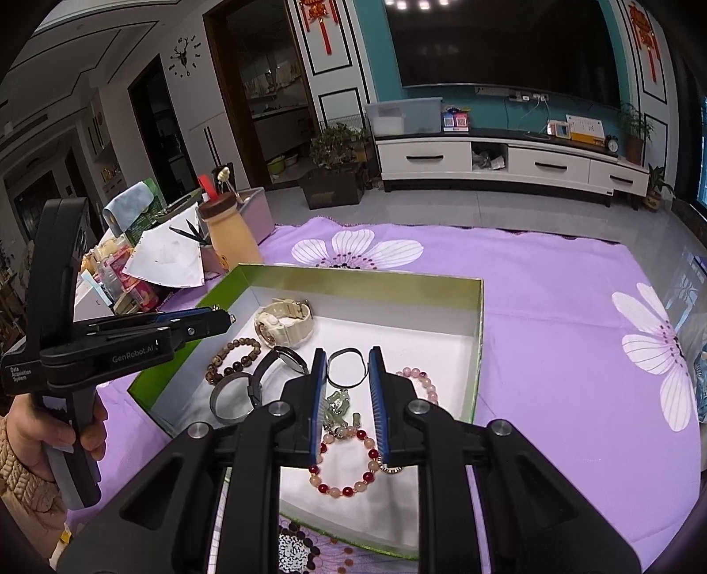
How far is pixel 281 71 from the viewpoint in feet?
9.681

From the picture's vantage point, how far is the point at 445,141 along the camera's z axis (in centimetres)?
140.8

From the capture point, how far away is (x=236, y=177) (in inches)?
98.10

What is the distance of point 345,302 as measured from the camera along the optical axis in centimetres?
28.4

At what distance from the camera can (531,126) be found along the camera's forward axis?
4.379ft

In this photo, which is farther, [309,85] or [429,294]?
[309,85]

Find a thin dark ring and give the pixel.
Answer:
(347, 369)

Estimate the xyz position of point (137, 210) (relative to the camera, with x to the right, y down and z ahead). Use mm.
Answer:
(-512, -186, 489)

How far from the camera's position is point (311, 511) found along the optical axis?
0.151 metres

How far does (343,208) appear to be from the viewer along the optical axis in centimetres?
172.2

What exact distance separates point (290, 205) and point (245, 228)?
172.0cm

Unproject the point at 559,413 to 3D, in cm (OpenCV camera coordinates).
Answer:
(18.0, 10.8, 16.2)

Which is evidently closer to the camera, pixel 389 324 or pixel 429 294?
pixel 429 294

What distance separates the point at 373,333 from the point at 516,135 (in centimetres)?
174.7

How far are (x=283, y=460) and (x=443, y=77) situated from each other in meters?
2.019

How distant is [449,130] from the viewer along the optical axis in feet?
4.683

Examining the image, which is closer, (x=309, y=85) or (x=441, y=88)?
(x=441, y=88)

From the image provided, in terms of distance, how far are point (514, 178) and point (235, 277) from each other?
1.729 meters
